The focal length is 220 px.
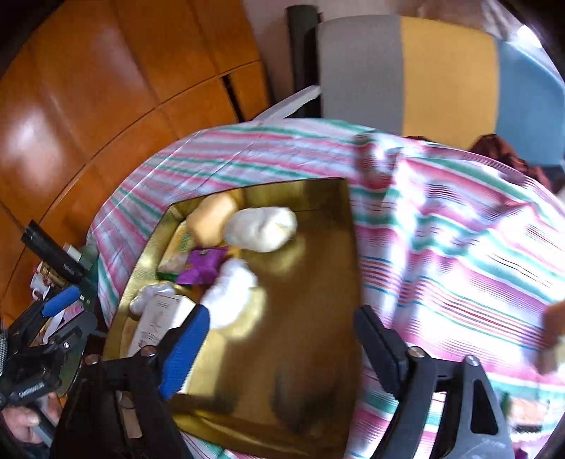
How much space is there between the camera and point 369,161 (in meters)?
0.305

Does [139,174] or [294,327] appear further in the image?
[139,174]

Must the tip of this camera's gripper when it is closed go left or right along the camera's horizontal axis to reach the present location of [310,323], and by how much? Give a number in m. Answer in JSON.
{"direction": "right", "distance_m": 0.027}

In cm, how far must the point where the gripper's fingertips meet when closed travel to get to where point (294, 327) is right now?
8.4

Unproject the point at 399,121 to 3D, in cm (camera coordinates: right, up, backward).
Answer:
(45.6, 48.4, -64.6)

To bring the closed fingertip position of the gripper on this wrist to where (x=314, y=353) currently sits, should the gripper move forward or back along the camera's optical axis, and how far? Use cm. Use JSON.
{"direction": "forward", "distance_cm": 5.1}

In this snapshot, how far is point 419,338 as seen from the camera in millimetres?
147

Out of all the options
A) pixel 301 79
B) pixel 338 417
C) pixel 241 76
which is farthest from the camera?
pixel 241 76

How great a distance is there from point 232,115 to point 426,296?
1.217 meters

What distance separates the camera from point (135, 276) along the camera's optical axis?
0.787 feet

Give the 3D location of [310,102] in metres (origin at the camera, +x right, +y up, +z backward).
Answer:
(0.135, 0.667, -0.840)

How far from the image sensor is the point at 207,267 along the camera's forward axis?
235mm

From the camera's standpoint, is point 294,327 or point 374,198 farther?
point 374,198

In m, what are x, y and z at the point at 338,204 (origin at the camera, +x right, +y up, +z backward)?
(0.070, 0.052, -0.259)

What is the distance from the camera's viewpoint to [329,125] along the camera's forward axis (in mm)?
399

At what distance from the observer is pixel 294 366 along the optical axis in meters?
0.178

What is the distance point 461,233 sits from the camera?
0.203m

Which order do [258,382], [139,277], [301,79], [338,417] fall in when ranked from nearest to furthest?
[338,417] → [258,382] → [139,277] → [301,79]

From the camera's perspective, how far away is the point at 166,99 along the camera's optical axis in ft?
2.259

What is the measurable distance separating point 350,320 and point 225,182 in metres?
0.321

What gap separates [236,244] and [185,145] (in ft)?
1.818

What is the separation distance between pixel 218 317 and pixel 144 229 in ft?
1.011

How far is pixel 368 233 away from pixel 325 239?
0.052 meters

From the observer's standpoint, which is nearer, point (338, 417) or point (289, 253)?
point (338, 417)

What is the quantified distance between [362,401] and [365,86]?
3.105 ft

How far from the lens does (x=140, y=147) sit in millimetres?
693

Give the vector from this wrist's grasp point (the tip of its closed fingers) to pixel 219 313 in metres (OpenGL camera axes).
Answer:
(-0.060, -0.028, -0.066)
